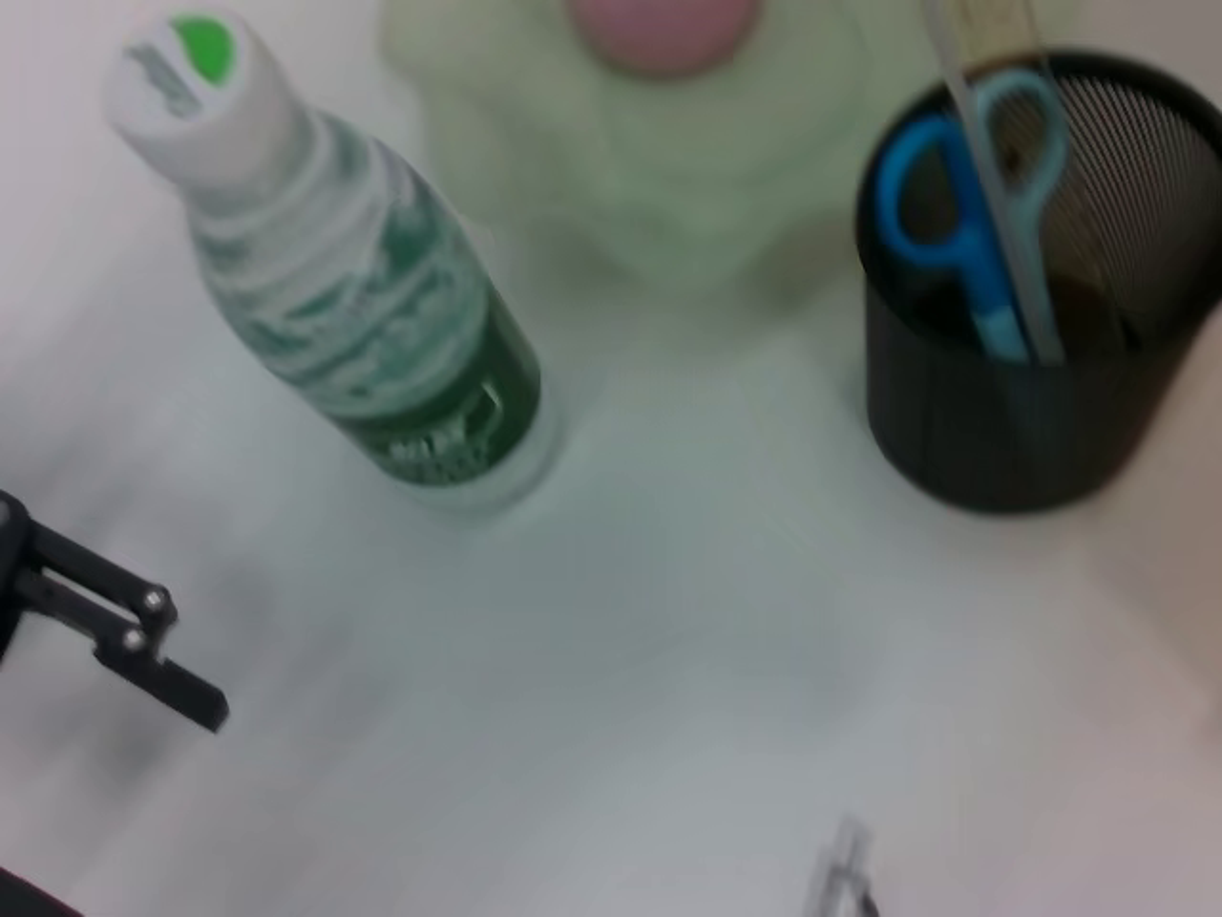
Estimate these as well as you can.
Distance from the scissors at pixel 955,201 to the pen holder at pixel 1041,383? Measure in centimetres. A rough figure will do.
5 centimetres

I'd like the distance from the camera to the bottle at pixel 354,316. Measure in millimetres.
265 millimetres

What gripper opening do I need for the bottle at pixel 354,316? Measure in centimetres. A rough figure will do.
6 centimetres

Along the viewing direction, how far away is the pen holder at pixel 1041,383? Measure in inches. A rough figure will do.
10 inches

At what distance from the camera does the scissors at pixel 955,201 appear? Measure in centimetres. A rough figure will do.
28 centimetres

